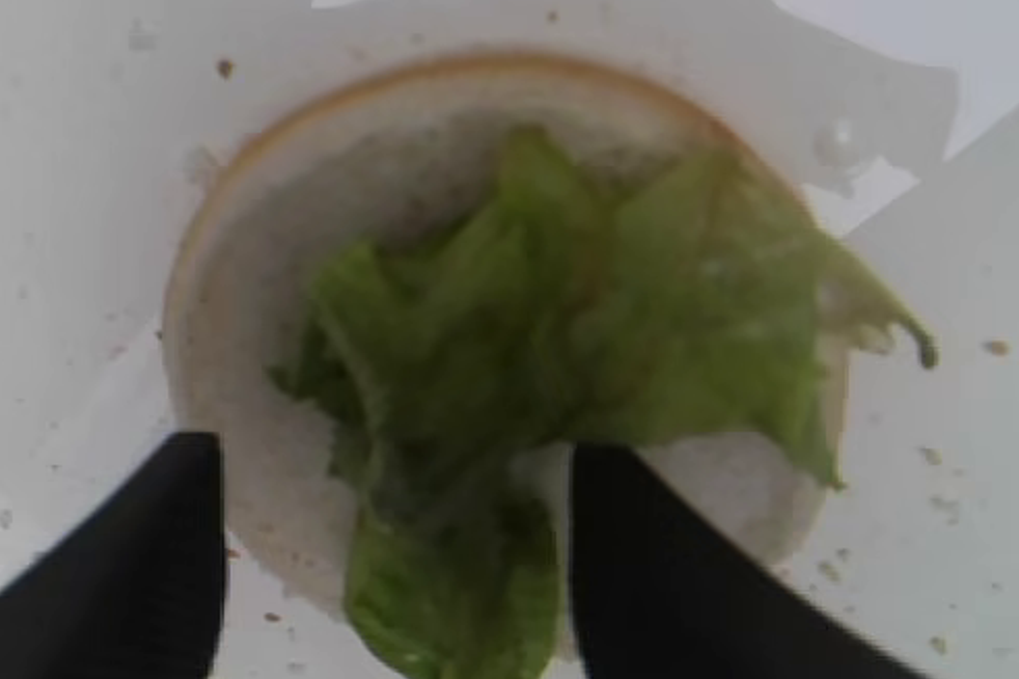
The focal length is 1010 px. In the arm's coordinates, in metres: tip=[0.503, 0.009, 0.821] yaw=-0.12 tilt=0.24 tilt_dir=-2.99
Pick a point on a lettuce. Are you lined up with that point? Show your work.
Lettuce: at (563, 372)
Where the gripper would land: (398, 514)
Error right in the picture: about 0.018 m
Error up in the picture: about 0.019 m
Picture right, in the arm's axes = (cos(yaw), sin(yaw)) = (cos(-0.12), sin(-0.12)) = (0.993, -0.120)
Picture up, in the arm's axes = (-sin(yaw), cos(yaw)) = (0.120, 0.993)
Move = error right * picture right + error up * picture up = 0.018 * (0.993, -0.120) + 0.019 * (0.120, 0.993) = (0.020, 0.017) m
Target = tip + move = (0.503, 0.009) + (0.020, 0.017) = (0.523, 0.026) m
Length of the move = sqrt(0.020^2 + 0.017^2) = 0.026 m
Lined up (within 0.02 m)? 0.026 >= 0.02, so no
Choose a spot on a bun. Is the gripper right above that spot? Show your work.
Bun: at (252, 306)
Where the gripper would land: (398, 514)
Error right in the picture: about -0.026 m
Error up in the picture: about 0.011 m
Picture right, in the arm's axes = (cos(yaw), sin(yaw)) = (cos(-0.12), sin(-0.12)) = (0.993, -0.120)
Picture up, in the arm's axes = (-sin(yaw), cos(yaw)) = (0.120, 0.993)
Move = error right * picture right + error up * picture up = -0.026 * (0.993, -0.120) + 0.011 * (0.120, 0.993) = (-0.024, 0.014) m
Target = tip + move = (0.503, 0.009) + (-0.024, 0.014) = (0.479, 0.023) m
Length of the move = sqrt((-0.024)^2 + 0.014^2) = 0.028 m
Lined up (within 0.02 m)? 0.028 >= 0.02, so no
